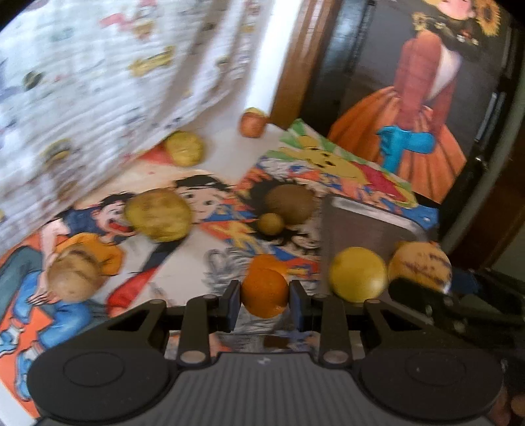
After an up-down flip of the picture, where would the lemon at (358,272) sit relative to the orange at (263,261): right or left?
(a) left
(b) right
b

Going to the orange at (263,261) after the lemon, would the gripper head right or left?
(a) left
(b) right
a

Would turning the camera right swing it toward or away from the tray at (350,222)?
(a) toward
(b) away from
a

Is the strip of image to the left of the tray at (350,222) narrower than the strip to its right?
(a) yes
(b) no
b

